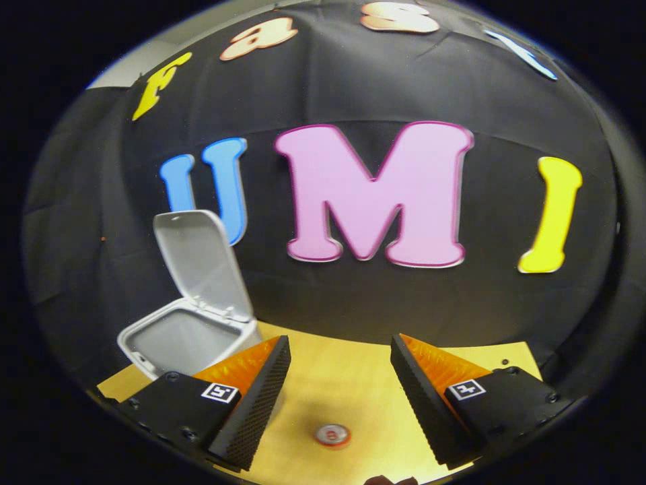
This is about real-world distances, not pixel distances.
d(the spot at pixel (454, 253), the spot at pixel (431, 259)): 5.0 cm
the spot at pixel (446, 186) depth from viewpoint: 32.3 cm
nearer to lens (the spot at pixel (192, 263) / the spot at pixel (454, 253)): the spot at pixel (192, 263)
